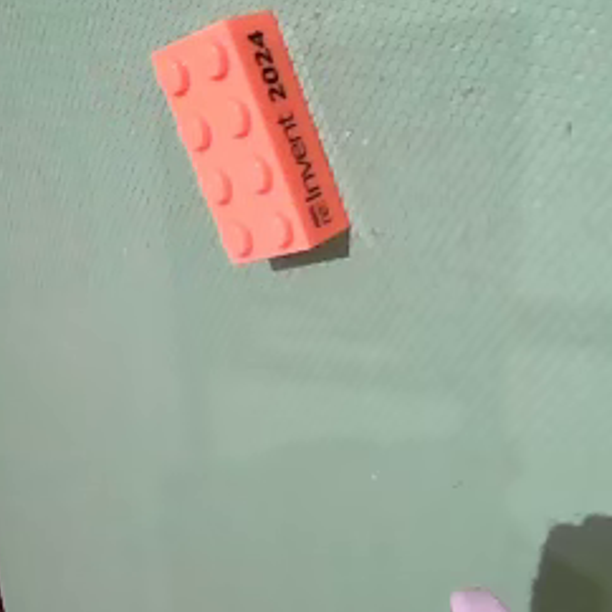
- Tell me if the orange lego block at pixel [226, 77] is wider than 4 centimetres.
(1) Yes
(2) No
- 2
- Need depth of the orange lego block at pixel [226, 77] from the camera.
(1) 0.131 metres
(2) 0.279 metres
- 1
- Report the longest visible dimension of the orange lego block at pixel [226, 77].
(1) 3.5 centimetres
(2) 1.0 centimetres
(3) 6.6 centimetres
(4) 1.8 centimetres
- 1
